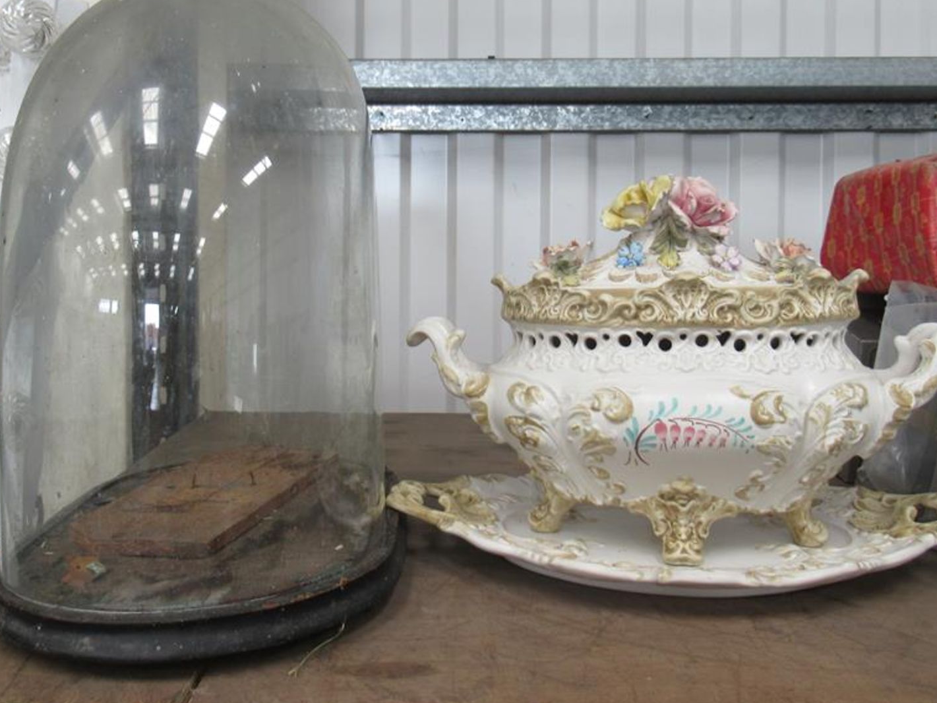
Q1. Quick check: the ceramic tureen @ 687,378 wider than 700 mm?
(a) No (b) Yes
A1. (a) No

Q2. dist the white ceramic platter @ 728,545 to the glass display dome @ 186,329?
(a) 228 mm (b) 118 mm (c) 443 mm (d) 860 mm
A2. (c) 443 mm

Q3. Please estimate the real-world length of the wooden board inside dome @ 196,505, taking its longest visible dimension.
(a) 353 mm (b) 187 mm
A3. (b) 187 mm

